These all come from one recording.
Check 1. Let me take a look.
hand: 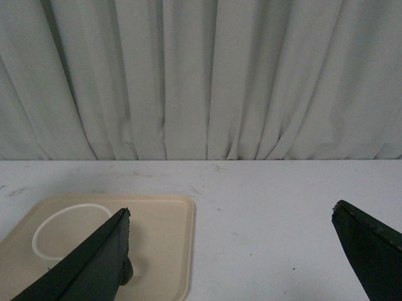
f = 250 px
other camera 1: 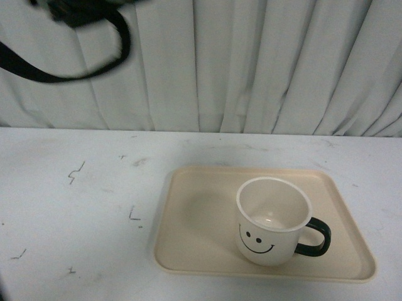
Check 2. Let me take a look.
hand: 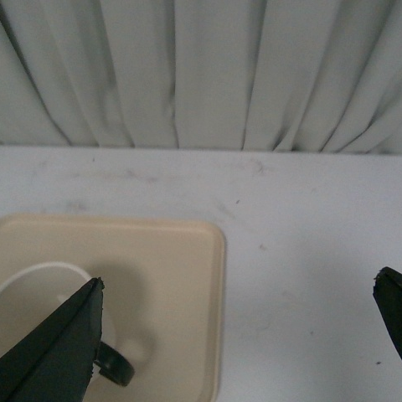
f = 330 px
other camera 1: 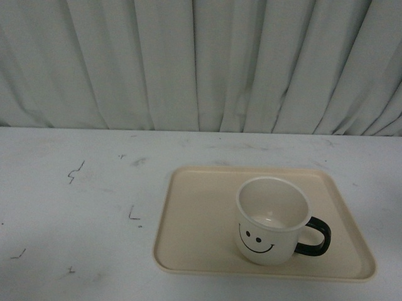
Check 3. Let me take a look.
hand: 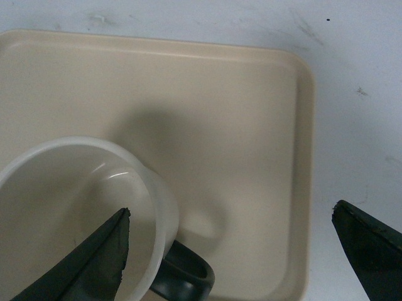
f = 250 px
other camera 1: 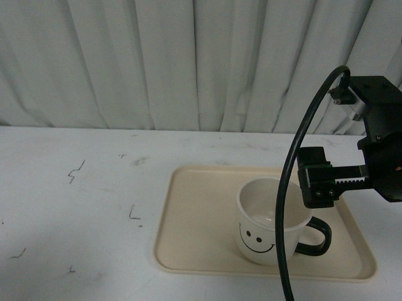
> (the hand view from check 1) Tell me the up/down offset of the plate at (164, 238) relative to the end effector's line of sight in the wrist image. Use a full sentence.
In the eye-in-hand camera, the up/down gap between the gripper's aim and the plate at (164, 238) is 265 mm down.
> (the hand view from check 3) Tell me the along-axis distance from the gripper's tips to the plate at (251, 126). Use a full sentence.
Only counting the approach direction, the plate at (251, 126) is forward of the fingertip plane by 124 mm.
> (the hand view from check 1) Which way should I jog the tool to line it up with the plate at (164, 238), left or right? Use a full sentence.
Aligning the TCP with the plate at (164, 238) requires a shift to the left.
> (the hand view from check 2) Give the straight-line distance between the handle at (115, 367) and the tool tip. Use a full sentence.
The gap from the gripper tips to the handle at (115, 367) is around 205 mm.
